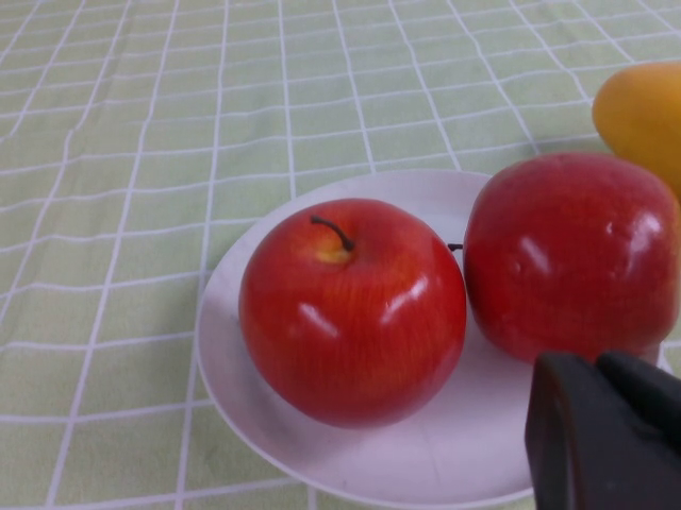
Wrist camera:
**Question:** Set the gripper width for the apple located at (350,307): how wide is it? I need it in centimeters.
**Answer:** 7.8

